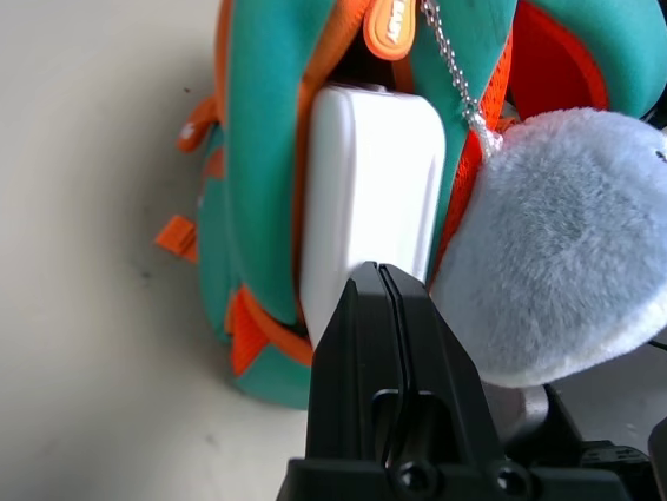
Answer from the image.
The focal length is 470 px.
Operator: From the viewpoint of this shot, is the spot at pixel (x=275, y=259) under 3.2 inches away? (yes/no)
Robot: no
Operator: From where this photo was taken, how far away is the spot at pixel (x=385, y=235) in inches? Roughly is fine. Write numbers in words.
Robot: five inches
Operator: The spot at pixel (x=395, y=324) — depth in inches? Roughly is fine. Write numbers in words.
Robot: four inches
